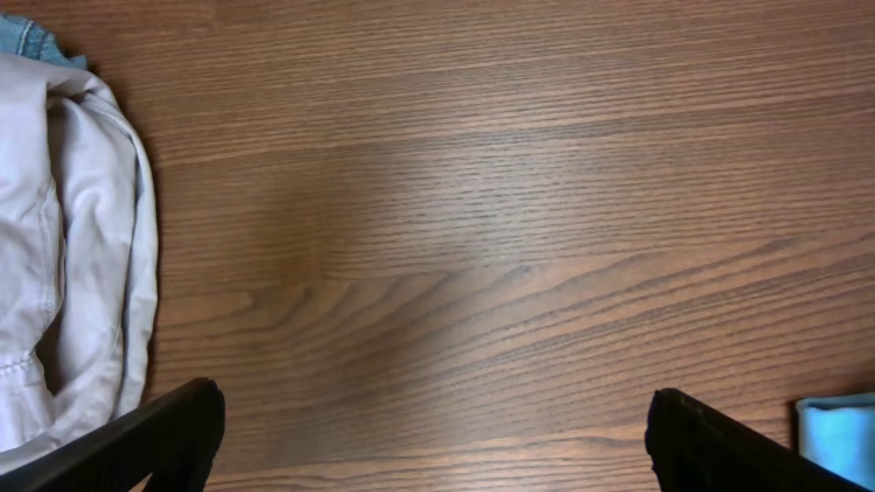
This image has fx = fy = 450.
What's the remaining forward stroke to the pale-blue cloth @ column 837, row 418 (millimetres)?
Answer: 153 millimetres
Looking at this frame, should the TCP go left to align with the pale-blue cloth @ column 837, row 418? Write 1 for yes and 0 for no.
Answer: 0
